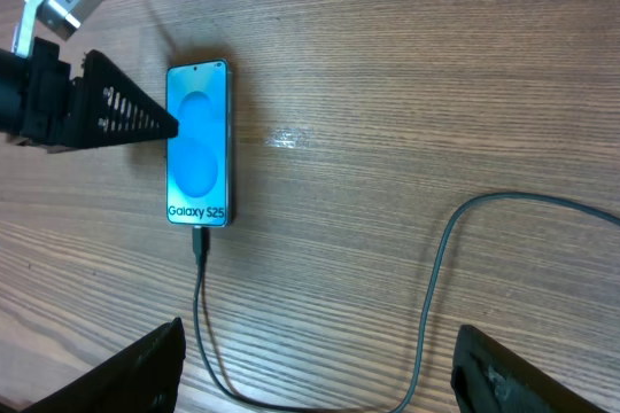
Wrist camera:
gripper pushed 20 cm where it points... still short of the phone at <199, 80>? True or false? true
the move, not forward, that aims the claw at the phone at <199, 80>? Slide 10.7 cm to the left and 3.5 cm up.
